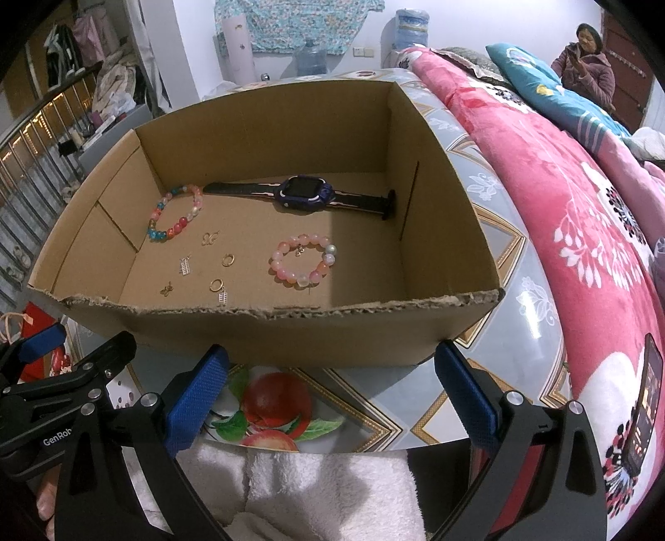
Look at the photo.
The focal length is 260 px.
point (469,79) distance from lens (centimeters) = 44
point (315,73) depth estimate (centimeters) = 162
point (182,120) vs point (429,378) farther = point (182,120)
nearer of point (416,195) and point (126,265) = point (416,195)
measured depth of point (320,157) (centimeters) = 26
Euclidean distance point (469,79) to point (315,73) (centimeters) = 172
